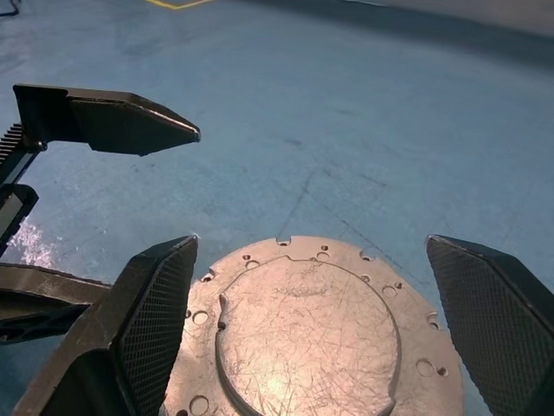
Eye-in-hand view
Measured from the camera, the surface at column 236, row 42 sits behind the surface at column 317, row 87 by 0.108 metres.
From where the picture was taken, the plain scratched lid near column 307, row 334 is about 0.110 metres away.
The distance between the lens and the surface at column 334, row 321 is 0.113 metres.
